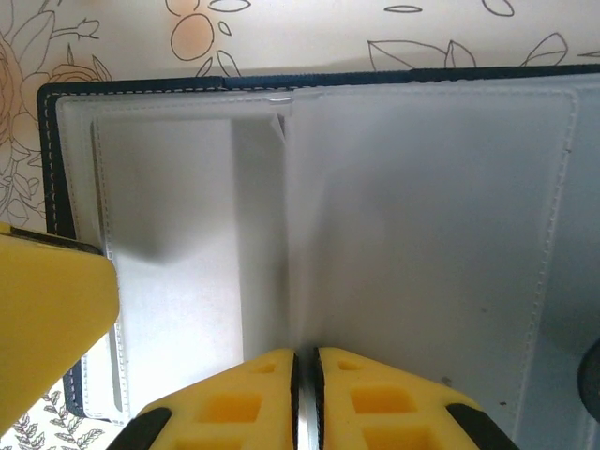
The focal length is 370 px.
Measured from the camera, the farther of pixel (93, 110) and pixel (442, 392) is pixel (93, 110).
Pixel (211, 239) has a depth from the camera of 90 mm.
In terms of distance to the camera, between pixel (67, 349) and pixel (259, 352) the larger belongs to pixel (259, 352).
Pixel (477, 252) has a depth from the camera of 79 mm.
The segment joining pixel (93, 110) and pixel (477, 252) has a length of 99 mm.
